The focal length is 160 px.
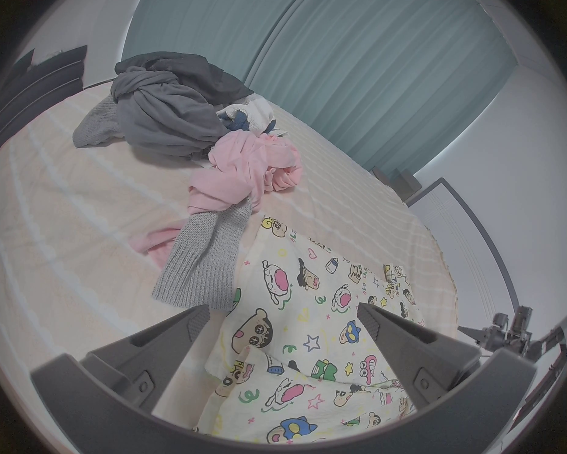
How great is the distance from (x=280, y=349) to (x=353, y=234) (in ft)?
1.154

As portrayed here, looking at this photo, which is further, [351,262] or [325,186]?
[325,186]

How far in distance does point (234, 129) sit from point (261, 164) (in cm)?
10.3

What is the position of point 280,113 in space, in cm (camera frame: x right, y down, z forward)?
(-1.8, -63.0, 76.6)

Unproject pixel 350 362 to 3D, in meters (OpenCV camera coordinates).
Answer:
(0.109, 0.219, 0.193)

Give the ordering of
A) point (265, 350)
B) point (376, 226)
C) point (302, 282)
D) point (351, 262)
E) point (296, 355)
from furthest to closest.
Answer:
point (376, 226), point (351, 262), point (302, 282), point (296, 355), point (265, 350)

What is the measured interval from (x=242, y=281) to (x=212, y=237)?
70mm

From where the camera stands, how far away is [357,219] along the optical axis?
0.483 metres

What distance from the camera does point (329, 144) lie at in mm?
917

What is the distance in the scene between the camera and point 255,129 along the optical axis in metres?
0.274

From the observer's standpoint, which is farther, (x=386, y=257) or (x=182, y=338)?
(x=386, y=257)

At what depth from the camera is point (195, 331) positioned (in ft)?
0.247

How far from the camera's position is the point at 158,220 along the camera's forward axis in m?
0.173

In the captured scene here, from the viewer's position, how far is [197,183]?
149mm

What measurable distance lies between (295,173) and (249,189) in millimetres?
190

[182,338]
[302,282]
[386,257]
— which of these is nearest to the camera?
[182,338]

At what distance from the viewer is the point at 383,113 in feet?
3.164

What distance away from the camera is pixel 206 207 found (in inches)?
6.27

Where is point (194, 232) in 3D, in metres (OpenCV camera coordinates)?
(-0.096, 0.005, 0.156)

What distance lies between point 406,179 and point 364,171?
0.677 meters

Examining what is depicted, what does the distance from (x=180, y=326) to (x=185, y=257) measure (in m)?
0.103

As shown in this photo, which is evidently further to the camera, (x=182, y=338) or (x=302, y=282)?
(x=302, y=282)

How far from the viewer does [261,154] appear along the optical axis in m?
0.227
